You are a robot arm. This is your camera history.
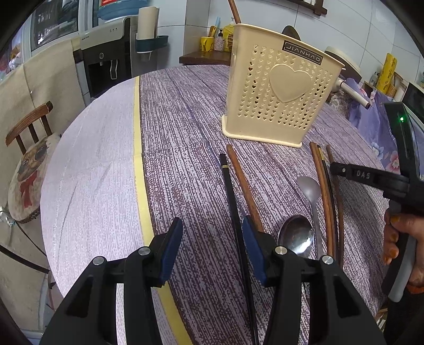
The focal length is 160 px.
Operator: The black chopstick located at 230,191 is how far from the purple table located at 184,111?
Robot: The distance separating the purple table located at 184,111 and the black chopstick located at 230,191 is roughly 16.9 cm.
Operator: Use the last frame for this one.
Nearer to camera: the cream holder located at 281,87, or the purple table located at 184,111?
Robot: Out of the cream holder located at 281,87 and the purple table located at 184,111, closest to the camera is the cream holder.
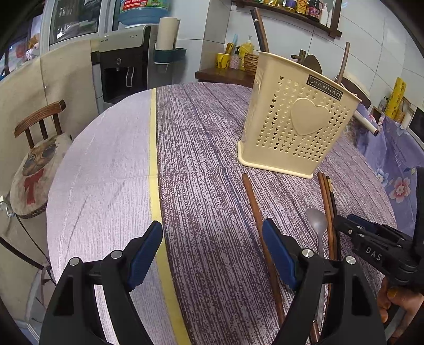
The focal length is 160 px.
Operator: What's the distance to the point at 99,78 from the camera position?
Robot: The point at 99,78 lies at roughly 58.8 cm from the camera.
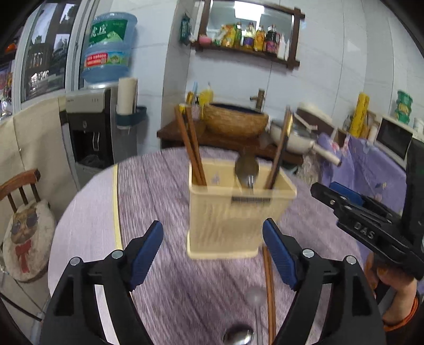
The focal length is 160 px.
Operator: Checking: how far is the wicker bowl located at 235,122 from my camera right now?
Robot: By my estimate, the wicker bowl located at 235,122 is 75.1 cm from the camera.
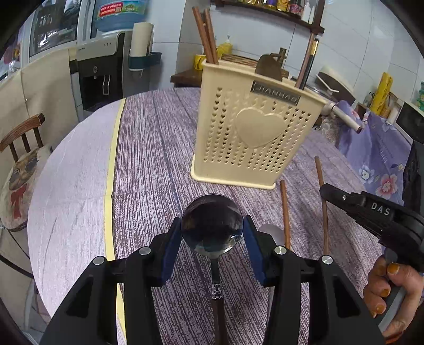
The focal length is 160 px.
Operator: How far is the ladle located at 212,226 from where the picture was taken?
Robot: From the viewpoint of this photo, the ladle located at 212,226 is 10.1 cm away.
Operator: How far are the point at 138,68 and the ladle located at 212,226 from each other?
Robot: A string stretched from the point at 138,68 to the ladle located at 212,226 would measure 73.9 cm.
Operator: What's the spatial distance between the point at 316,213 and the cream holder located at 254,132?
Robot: The estimated distance from the cream holder located at 254,132 to the point at 316,213 is 17.3 cm.
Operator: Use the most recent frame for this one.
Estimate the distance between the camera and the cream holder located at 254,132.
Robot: The cream holder located at 254,132 appears at a camera distance of 16.8 cm.
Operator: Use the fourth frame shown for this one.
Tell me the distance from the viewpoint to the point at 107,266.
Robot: Measured from the camera, the point at 107,266 is 6.0 cm away.
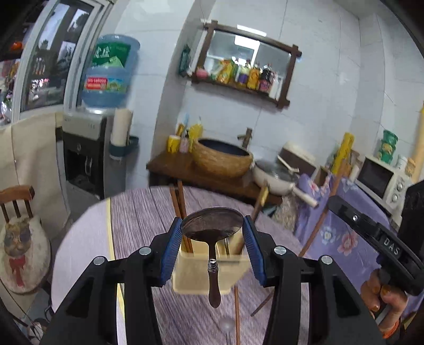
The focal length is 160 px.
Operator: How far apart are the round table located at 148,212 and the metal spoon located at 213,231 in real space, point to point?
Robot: The Euclidean distance from the round table located at 148,212 to the metal spoon located at 213,231 measures 43.7 cm.
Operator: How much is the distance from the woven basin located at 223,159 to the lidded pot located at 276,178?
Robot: The estimated distance from the lidded pot located at 276,178 to the woven basin located at 223,159 is 29.7 cm.
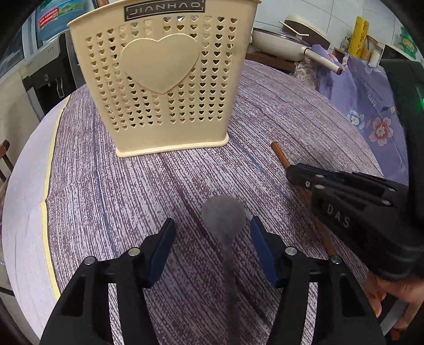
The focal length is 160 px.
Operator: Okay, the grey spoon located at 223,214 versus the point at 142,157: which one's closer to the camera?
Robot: Of the grey spoon located at 223,214 and the point at 142,157, the shallower in depth is the grey spoon located at 223,214.
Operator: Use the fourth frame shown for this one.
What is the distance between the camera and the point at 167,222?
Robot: The distance from the camera to the point at 167,222 comes out to 17.7 cm.
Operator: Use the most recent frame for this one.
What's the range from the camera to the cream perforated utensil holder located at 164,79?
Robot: The depth of the cream perforated utensil holder located at 164,79 is 10.3 cm.
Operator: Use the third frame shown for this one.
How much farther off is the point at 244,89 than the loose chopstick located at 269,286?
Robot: Relative to the loose chopstick located at 269,286, the point at 244,89 is further back by 80.3 cm.
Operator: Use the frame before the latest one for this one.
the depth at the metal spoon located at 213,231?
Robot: The estimated depth of the metal spoon located at 213,231 from the camera is 11.2 cm.
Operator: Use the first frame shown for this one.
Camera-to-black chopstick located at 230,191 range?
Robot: The camera sees the black chopstick located at 230,191 at a depth of 16.5 cm.
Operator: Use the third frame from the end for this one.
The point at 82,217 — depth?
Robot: The point at 82,217 sits 15.1 cm from the camera.
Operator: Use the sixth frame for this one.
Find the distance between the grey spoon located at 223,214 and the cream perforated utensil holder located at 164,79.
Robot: A string stretched from the grey spoon located at 223,214 to the cream perforated utensil holder located at 164,79 would measure 11.8 cm.
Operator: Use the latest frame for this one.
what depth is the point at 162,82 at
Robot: From the lens, the point at 162,82 is about 10.4 cm away.
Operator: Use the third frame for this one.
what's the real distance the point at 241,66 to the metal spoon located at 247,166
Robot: Between the point at 241,66 and the metal spoon located at 247,166, the distance is 105.0 cm.
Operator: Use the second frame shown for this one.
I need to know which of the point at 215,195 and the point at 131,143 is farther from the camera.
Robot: Between the point at 215,195 and the point at 131,143, the more distant from the lens is the point at 131,143.
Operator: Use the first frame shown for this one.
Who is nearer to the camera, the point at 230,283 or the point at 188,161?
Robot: Of the point at 230,283 and the point at 188,161, nearest the camera position is the point at 230,283.
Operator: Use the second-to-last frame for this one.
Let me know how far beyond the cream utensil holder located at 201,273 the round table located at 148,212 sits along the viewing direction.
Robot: The depth gap between the cream utensil holder located at 201,273 and the farther round table located at 148,212 is 24.2 cm.
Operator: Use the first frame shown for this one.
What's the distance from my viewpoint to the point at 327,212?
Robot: The image puts the point at 327,212 at a depth of 15.8 cm.
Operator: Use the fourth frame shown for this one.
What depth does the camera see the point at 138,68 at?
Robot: The z-distance from the camera to the point at 138,68 is 53.2 cm.
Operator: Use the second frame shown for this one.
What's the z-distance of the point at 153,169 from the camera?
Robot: Looking through the camera, the point at 153,169 is about 20.0 cm away.
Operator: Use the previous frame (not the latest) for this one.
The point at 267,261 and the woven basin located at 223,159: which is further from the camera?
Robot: From the camera's viewpoint, the farther of the point at 267,261 and the woven basin located at 223,159 is the woven basin located at 223,159.
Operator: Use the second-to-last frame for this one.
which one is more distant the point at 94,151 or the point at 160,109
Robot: Between the point at 94,151 and the point at 160,109, the more distant from the lens is the point at 160,109.
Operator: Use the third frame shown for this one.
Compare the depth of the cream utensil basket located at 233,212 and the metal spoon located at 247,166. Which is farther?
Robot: Of the cream utensil basket located at 233,212 and the metal spoon located at 247,166, the one farther from the camera is the metal spoon.
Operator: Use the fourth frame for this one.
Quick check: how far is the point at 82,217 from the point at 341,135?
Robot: Between the point at 82,217 and the point at 341,135, the distance is 95.8 cm.
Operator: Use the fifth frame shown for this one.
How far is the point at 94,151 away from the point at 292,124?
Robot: Between the point at 94,151 and the point at 292,124, the distance is 131.6 cm.
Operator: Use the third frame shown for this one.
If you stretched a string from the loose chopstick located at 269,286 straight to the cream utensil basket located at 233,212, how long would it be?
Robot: The actual distance between the loose chopstick located at 269,286 and the cream utensil basket located at 233,212 is close to 15.9 cm.
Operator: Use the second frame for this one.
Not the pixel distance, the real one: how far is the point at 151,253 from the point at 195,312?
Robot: Measured in 3D, the distance from the point at 151,253 to the point at 195,312 is 6.8 cm.
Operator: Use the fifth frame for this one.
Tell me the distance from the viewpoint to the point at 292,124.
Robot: The camera sees the point at 292,124 at a depth of 112.0 cm.
